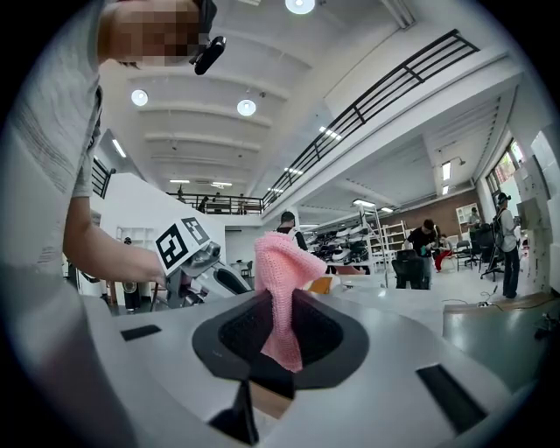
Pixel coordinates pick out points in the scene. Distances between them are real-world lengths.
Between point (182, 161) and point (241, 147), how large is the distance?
318.9cm

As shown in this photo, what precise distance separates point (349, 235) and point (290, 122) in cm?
441.1

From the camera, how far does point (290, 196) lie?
3.823 meters

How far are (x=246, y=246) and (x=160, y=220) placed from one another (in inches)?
144.15

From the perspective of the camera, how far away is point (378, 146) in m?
1.569

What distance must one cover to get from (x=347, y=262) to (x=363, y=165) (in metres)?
1.755

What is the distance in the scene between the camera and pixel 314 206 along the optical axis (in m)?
4.814

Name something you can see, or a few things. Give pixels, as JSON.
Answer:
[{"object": "cloth", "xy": [282, 279]}]

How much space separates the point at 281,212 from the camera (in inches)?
174.49

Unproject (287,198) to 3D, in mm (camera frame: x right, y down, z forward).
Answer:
(129, -812, 3976)

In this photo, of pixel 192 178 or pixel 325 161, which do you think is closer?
pixel 325 161

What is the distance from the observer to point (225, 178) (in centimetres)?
757.7

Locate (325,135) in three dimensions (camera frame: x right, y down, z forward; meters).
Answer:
(1.200, -2.522, 3.202)

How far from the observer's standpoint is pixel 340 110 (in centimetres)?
233.3

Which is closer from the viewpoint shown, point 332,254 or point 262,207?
point 332,254

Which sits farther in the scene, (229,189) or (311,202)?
(229,189)

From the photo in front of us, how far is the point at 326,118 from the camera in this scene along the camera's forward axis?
4.412m

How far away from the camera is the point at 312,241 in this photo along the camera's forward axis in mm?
3270
